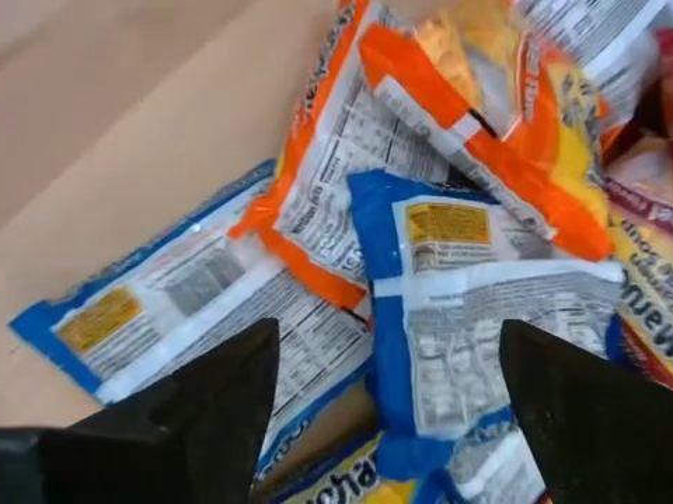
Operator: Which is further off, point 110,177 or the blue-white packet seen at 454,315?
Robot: point 110,177
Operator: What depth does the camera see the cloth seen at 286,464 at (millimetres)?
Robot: cloth not visible
